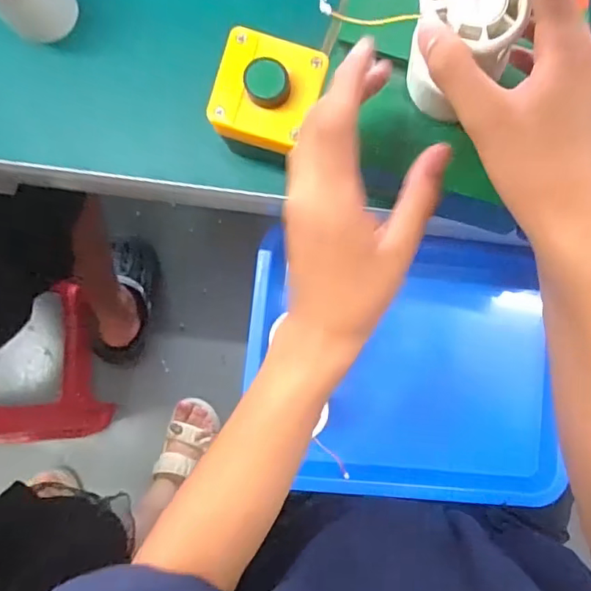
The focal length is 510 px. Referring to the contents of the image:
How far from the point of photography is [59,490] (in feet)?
2.40

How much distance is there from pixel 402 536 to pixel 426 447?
0.458 ft

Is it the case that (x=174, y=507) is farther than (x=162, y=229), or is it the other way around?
(x=162, y=229)

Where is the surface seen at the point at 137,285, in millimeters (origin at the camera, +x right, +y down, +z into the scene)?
(-287, -13, 1060)

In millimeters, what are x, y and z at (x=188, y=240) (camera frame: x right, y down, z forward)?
(-203, -106, 1115)

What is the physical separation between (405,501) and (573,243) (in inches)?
12.20

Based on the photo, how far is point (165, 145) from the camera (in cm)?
73.4

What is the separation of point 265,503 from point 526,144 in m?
0.29

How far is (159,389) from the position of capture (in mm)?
1162

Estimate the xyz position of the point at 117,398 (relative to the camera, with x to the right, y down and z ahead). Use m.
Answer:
(-0.350, 0.218, 1.131)

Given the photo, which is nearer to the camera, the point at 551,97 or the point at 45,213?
the point at 551,97

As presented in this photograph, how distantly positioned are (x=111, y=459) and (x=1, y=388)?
25.4 cm

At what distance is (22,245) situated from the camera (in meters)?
0.74

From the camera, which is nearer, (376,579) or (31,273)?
(376,579)

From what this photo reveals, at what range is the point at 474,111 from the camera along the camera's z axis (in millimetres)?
244

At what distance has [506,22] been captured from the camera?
0.850ft

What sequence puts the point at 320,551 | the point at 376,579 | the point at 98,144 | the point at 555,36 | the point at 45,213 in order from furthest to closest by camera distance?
the point at 45,213
the point at 98,144
the point at 320,551
the point at 376,579
the point at 555,36

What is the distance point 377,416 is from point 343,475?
0.09 m

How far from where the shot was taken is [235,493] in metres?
0.35

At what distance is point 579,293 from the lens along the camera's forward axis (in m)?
0.25

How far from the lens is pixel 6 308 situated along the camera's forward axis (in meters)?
0.74

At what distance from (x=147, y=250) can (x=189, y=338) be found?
7.87 inches

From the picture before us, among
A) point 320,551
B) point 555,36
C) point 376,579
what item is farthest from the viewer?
point 320,551
